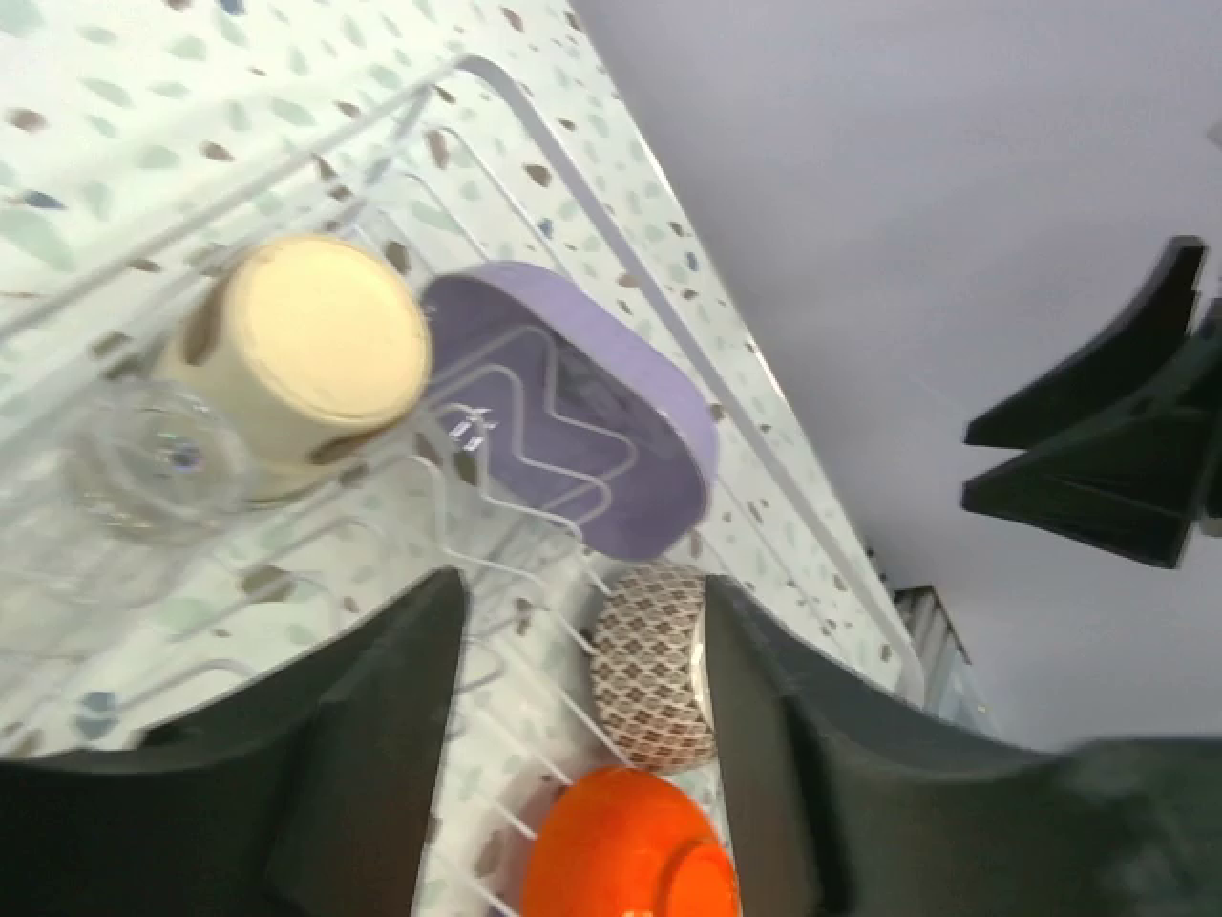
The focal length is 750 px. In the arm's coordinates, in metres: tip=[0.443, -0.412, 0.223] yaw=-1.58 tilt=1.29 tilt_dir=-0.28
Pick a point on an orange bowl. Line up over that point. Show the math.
Orange bowl: pixel (625, 845)
Where the gripper would land: (245, 655)
Offset right in the picture ≈ 0.148 m
Offset up in the picture ≈ -0.075 m
Picture right, in the arm's axes = (cos(yaw), sin(yaw)) = (cos(-1.58), sin(-1.58)) = (-0.009, -1.000)
Picture up, in the arm's axes = (-sin(yaw), cos(yaw)) = (1.000, -0.009)
Move = offset right × picture right + offset up × picture up = 0.148 × (-0.009, -1.000) + (-0.075) × (1.000, -0.009) = (-0.076, -0.147) m
New position = tip + move = (0.443, -0.412) + (-0.076, -0.147) = (0.367, -0.559) m
Length of the move = √((-0.076)² + (-0.147)²) = 0.165 m
Lined up before moving (within 0.02 m)? 0.165 ≥ 0.02, so no
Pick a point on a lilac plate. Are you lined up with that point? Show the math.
Lilac plate: pixel (600, 434)
Where the gripper would land: (245, 655)
Offset right in the picture ≈ 0.113 m
Offset up in the picture ≈ 0.100 m
Picture right, in the arm's axes = (cos(yaw), sin(yaw)) = (cos(-1.58), sin(-1.58)) = (-0.009, -1.000)
Picture up, in the arm's axes = (-sin(yaw), cos(yaw)) = (1.000, -0.009)
Move = offset right × picture right + offset up × picture up = 0.113 × (-0.009, -1.000) + 0.100 × (1.000, -0.009) = (0.099, -0.114) m
New position = tip + move = (0.443, -0.412) + (0.099, -0.114) = (0.542, -0.526) m
Length of the move = √(0.099² + (-0.114)²) = 0.151 m
Lined up (within 0.02 m)? 0.151 ≥ 0.02, so no
